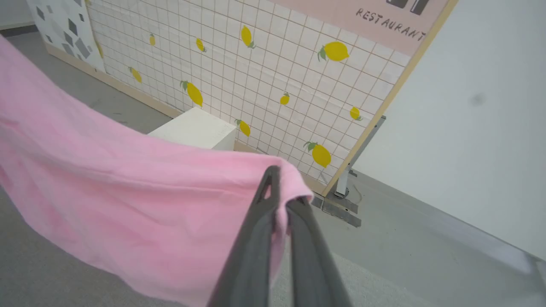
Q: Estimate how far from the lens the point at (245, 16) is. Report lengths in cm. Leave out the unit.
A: 63
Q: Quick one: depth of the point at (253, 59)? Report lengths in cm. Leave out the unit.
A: 70
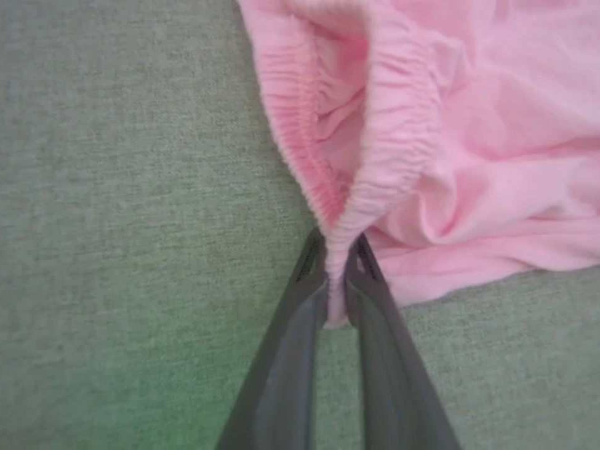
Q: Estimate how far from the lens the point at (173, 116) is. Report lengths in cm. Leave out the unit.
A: 10
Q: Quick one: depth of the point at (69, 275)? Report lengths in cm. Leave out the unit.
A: 9
